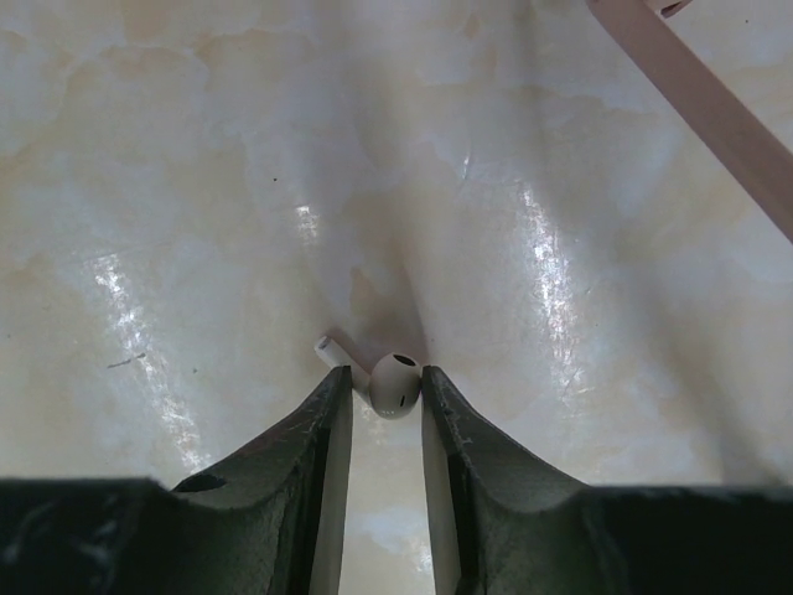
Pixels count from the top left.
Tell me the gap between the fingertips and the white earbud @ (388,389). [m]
Roughly 0.005 m.
